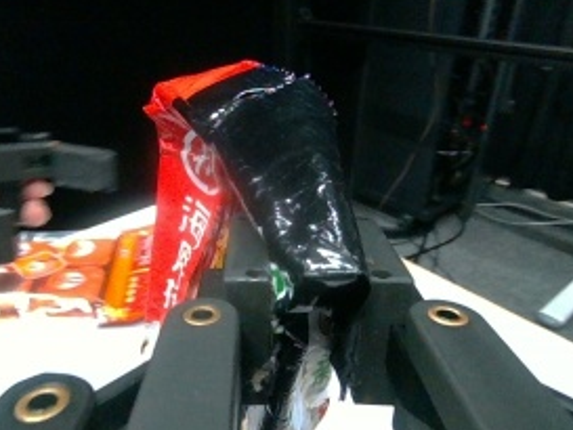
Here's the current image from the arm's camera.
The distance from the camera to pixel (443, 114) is 156 centimeters.
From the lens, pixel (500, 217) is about 198 centimeters away.
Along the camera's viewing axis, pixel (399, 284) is 8 centimeters out.
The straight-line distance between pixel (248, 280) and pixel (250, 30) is 154 centimeters.
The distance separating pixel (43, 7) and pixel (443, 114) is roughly 122 centimeters.
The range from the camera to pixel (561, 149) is 200 centimeters.
